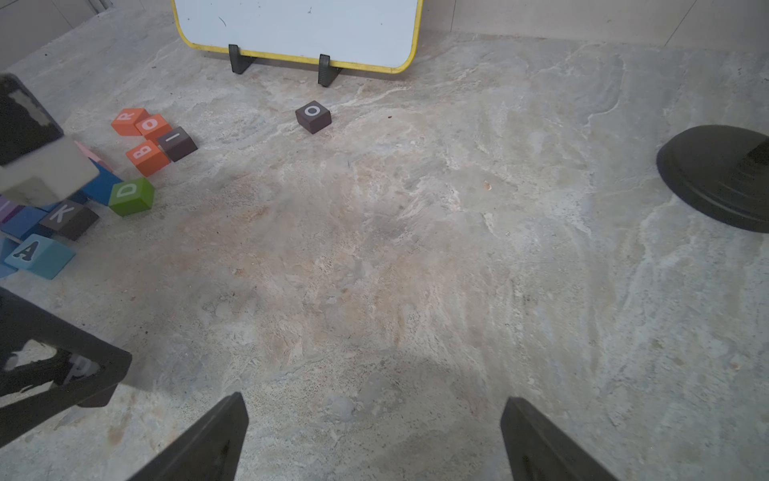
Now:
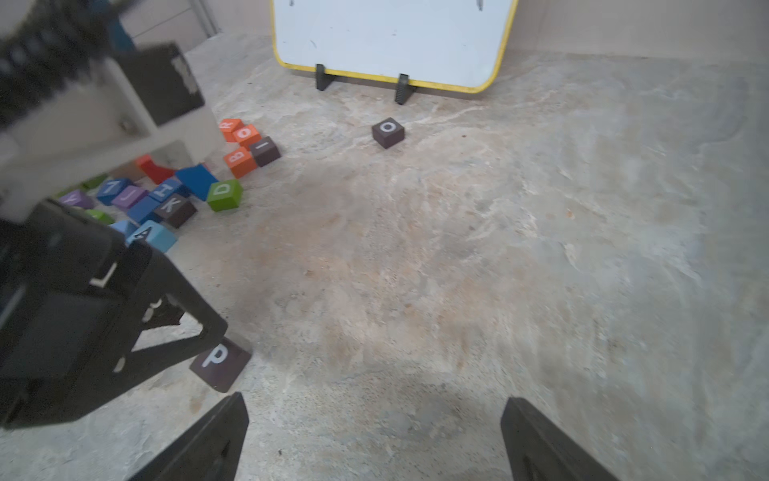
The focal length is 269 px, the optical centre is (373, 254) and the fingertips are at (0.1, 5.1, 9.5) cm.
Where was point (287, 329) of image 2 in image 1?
[218, 334]
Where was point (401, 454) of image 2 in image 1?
[346, 436]
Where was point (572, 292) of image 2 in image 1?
[492, 257]
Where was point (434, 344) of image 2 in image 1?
[372, 325]
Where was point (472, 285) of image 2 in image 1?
[405, 262]
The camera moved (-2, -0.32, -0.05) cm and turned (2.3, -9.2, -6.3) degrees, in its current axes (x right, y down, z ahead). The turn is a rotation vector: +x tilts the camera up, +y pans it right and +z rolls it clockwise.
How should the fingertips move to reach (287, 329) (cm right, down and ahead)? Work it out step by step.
Same point in image 1: (218, 334)
Lens distortion: small
Corrected for the turn = (218, 334) rotated by (-2.3, 9.2, 6.3) degrees = (262, 325)
Parallax in x = 262 - 287 = -25 px
Pixels from centre = 262 - 373 = -111 px
Depth = (focal length * move right - pixels from centre * move ahead) / parallax = (269 * (-2) - (-111) * (-0.05)) / (-25) = (-538 - 5.55) / (-25) = -543.55 / (-25) = 21.7 cm
Right of the camera ~ -6.9 cm
Down from the camera ~ 5.6 cm
Offset = (right, down, depth) - fingertips = (-6.9, 5.6, 21.7) - (0.1, 5.1, 9.5) = (-7.0, 0.5, 12.2) cm
Between the fingers? no
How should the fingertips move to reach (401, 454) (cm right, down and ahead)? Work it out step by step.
Same point in image 1: (346, 436)
Lens distortion: small
Corrected for the turn = (346, 436) rotated by (-2.3, 9.2, 6.3) degrees = (368, 449)
Parallax in x = 368 - 401 = -33 px
Pixels from centre = 368 - 373 = -5 px
Depth = (focal length * move right - pixels from centre * move ahead) / parallax = (269 * (-2) - (-5) * (-0.05)) / (-33) = (-538 - 0.25) / (-33) = -538.25 / (-33) = 16.3 cm
Right of the camera ~ 1.7 cm
Down from the camera ~ 11.2 cm
Offset = (right, down, depth) - fingertips = (1.7, 11.2, 16.3) - (0.1, 5.1, 9.5) = (1.6, 6.1, 6.8) cm
Between the fingers? no
